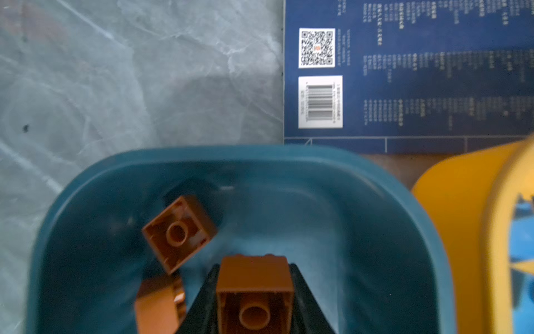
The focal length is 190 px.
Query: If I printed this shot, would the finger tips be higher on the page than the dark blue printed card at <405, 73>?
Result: No.
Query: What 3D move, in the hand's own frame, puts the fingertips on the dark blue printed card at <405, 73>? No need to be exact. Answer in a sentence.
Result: Seen from the gripper's frame, the fingertips reach the dark blue printed card at <405, 73> by moving 10 centimeters to the right, 8 centimeters up and 7 centimeters forward.
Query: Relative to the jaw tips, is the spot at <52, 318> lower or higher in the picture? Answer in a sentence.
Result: In the picture, the spot at <52, 318> appears lower than the jaw tips.
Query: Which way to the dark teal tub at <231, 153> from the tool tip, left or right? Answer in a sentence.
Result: To line up with the dark teal tub at <231, 153>, the gripper must shift left.
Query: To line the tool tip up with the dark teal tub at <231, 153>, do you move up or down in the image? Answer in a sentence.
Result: From the wrist cam's viewpoint, getting the tool on the dark teal tub at <231, 153> means going up.
